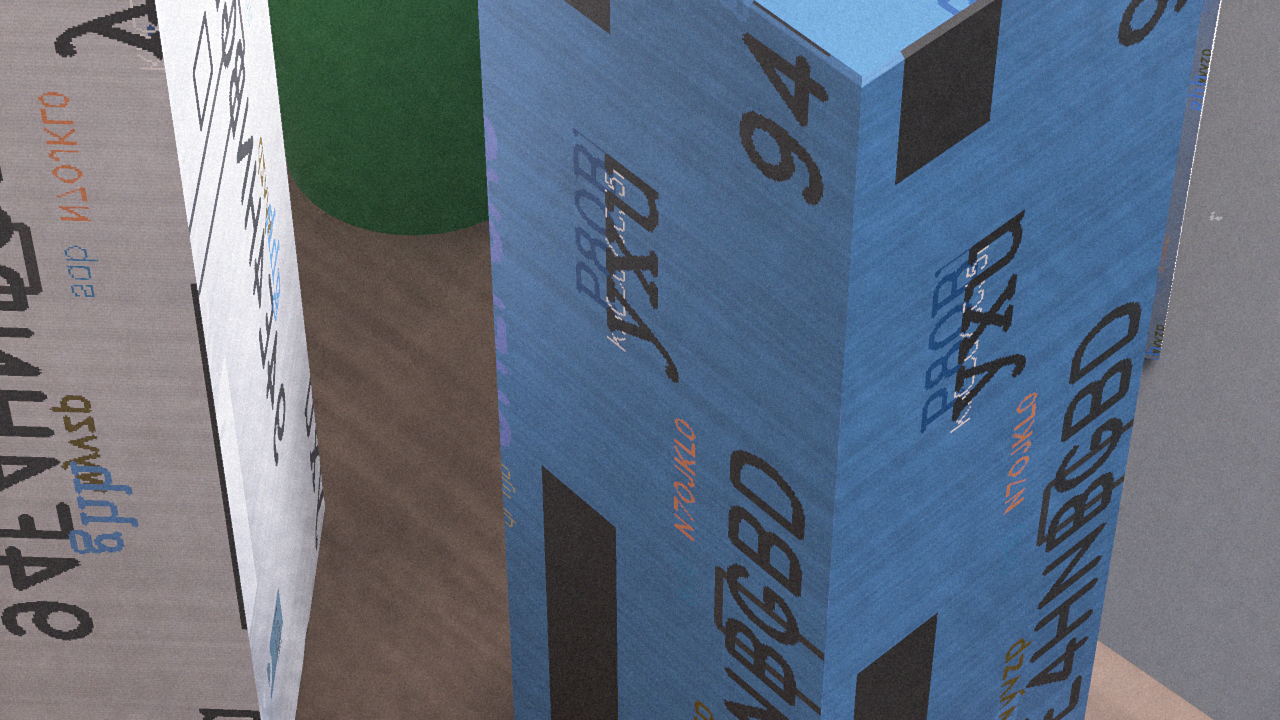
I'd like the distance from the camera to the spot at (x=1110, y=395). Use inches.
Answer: 19.4in.
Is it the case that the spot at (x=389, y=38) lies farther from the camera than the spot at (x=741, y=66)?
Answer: Yes.
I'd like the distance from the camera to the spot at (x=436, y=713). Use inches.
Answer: 23.3in.
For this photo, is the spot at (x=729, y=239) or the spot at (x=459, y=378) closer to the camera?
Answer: The spot at (x=729, y=239).
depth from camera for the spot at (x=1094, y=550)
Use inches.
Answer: 20.5in.
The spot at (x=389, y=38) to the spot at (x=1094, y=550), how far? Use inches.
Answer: 7.1in.
